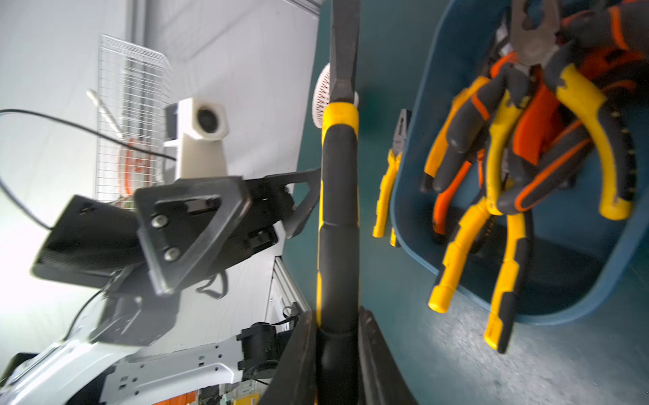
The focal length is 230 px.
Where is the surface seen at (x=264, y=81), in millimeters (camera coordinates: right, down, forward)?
(-187, -301, 631)

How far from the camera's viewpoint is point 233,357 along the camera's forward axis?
1.338ft

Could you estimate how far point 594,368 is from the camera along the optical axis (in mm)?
159

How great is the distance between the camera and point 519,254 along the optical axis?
0.487 ft

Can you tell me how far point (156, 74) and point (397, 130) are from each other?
550 millimetres

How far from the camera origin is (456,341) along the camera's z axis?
23.9 centimetres

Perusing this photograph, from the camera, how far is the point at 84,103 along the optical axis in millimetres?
462

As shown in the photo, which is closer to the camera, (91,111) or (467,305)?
(467,305)

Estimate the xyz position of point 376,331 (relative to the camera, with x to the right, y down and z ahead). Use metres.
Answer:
(0.014, 0.039, 0.071)

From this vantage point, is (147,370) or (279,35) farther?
(279,35)

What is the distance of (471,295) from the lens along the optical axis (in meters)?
0.167

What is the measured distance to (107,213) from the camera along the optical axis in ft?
0.595

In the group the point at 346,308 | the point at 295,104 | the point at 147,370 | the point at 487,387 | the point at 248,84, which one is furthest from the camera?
the point at 295,104

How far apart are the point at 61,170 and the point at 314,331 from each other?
0.673 m

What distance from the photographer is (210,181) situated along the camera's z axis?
0.411 ft

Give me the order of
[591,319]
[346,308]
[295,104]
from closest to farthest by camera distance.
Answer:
[346,308] < [591,319] < [295,104]

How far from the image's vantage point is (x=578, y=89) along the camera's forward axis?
0.126 metres

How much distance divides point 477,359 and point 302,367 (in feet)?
0.787

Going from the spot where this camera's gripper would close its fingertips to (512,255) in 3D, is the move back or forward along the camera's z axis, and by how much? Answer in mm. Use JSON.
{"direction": "forward", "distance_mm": 55}

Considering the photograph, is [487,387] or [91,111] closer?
[487,387]

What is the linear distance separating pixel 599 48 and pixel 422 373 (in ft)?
1.021

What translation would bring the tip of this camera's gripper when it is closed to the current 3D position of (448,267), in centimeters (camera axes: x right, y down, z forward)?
(9.1, 0.1, 8.4)

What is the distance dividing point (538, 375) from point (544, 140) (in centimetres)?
17.5

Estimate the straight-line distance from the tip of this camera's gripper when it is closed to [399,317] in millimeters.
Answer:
248

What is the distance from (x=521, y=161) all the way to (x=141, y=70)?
0.677 meters

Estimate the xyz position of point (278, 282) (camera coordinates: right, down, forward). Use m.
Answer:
(-0.162, 0.243, 0.695)

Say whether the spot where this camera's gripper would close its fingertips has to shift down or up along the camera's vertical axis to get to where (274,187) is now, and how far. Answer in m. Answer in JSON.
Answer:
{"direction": "up", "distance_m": 0.060}
